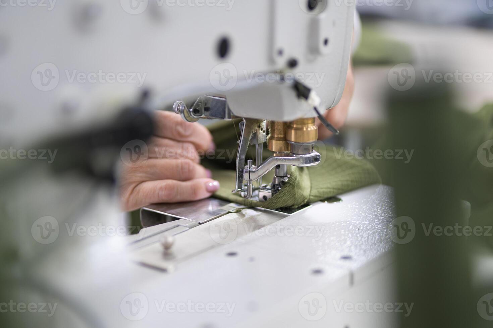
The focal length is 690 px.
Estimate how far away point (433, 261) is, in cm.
37.4
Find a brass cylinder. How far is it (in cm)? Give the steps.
Pixel: (277, 137)
Opposite edges: (276, 121), (279, 152)
Span in pixels = √((279 - 276)² + (152 - 121)²) = 31 px
Actual span ≈ 2.3 cm
Distance = focal length · actual span / span in pixels = 690 · 2.3 / 31 = 51.2 cm
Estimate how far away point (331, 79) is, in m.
0.488
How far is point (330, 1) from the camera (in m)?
0.461
